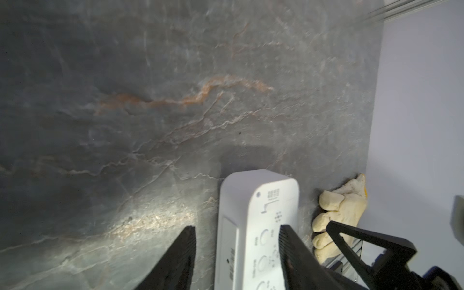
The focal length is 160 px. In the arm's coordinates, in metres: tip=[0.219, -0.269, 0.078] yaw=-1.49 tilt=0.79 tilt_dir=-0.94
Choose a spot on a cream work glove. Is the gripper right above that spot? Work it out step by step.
Cream work glove: pixel (339, 208)
Where the gripper would land: (186, 199)
Gap right in the picture: about 0.323 m
Gap up in the picture: about -0.100 m
Picture right, in the arm's axes = (cos(yaw), sin(yaw)) = (cos(-1.49), sin(-1.49)) = (0.081, -0.997)
Picture up, in the arm's axes = (-sin(yaw), cos(yaw)) = (0.997, 0.081)
Move = gap right * picture right + gap up * picture up = 0.323 * (0.081, -0.997) + (-0.100) * (0.997, 0.081) = (-0.074, -0.330) m
Goal = tip + move = (0.219, -0.269) + (-0.074, -0.330) = (0.145, -0.599) m
Distance to move = sqrt((-0.074)^2 + (-0.330)^2) = 0.338 m
Lined up (within 0.02 m)? 0.338 >= 0.02, so no
